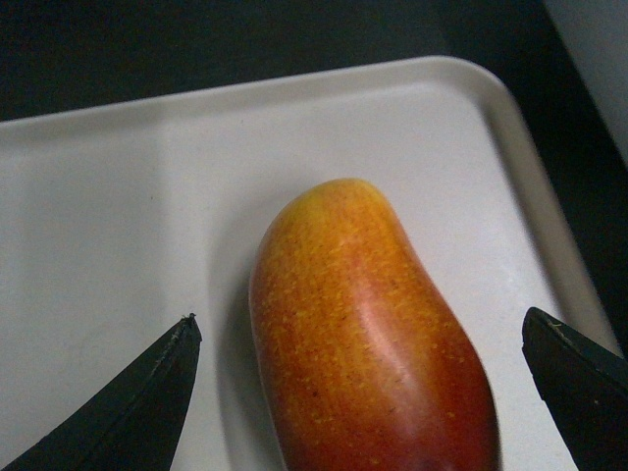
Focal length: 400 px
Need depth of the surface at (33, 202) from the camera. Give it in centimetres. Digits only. 16
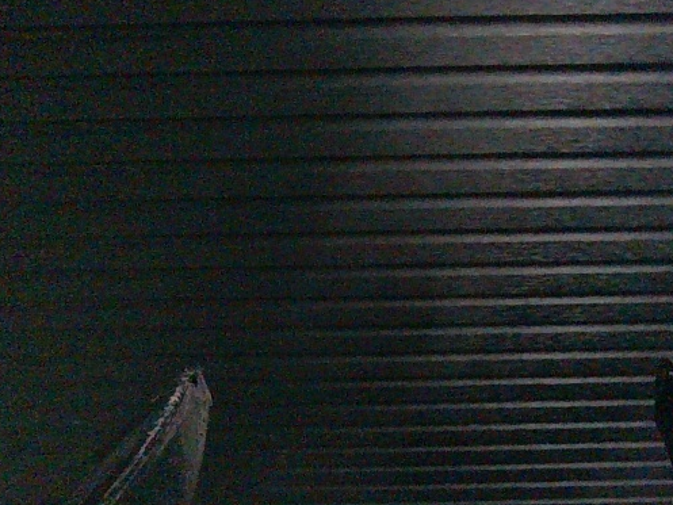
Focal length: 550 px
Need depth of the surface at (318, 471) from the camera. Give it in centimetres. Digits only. 41
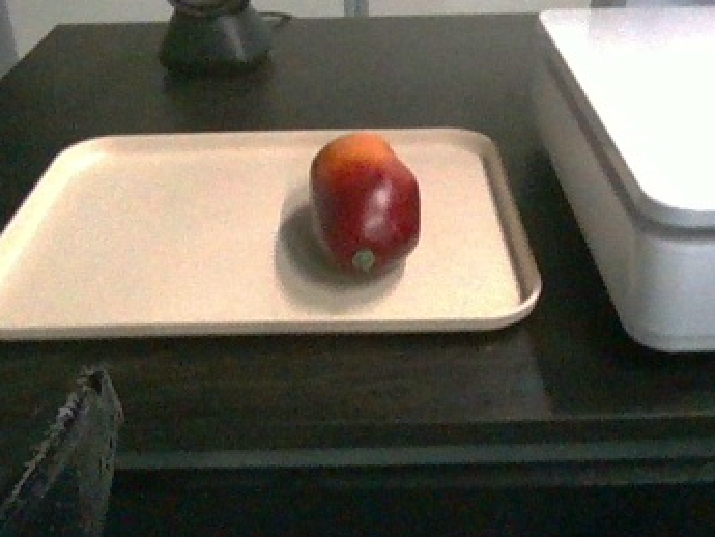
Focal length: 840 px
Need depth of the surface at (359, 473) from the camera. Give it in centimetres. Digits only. 38
